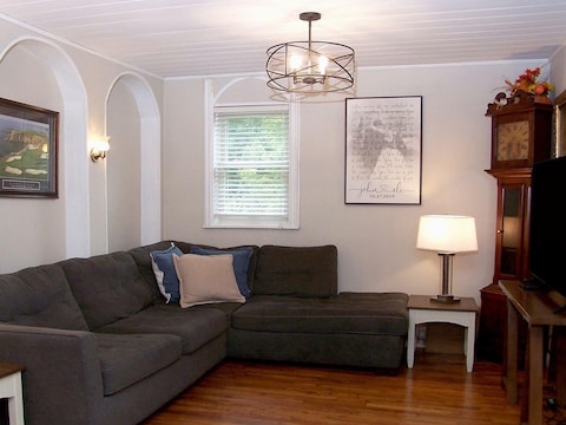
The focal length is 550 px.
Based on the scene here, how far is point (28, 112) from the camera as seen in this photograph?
390cm

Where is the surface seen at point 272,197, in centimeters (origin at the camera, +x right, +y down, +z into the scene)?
(-9, -14, 522)

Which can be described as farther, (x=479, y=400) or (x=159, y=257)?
(x=159, y=257)

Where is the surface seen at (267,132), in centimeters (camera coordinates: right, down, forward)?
(-15, -74, 522)

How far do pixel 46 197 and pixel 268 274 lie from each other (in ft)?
6.20

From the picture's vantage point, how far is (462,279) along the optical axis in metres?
4.77

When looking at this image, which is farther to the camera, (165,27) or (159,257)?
(159,257)

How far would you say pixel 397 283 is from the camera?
490 centimetres

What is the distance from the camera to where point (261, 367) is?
4.25 meters

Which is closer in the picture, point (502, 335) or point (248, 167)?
point (502, 335)

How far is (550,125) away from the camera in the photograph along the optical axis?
13.6 feet

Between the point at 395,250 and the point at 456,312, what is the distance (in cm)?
91

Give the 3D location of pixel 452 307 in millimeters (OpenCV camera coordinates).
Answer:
(1281, 719, 4175)

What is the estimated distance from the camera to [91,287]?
12.4ft

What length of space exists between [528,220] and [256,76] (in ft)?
8.75

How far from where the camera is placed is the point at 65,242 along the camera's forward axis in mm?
4307

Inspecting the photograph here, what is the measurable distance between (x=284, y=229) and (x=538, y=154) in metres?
2.22

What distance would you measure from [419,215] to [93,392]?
10.4 feet

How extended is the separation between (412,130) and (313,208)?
111 cm

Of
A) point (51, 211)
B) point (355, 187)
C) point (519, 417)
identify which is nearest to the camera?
point (519, 417)

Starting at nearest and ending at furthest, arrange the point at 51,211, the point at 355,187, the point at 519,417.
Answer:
the point at 519,417 → the point at 51,211 → the point at 355,187

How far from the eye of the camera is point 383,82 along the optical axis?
491 cm

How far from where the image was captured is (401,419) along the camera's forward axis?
128 inches
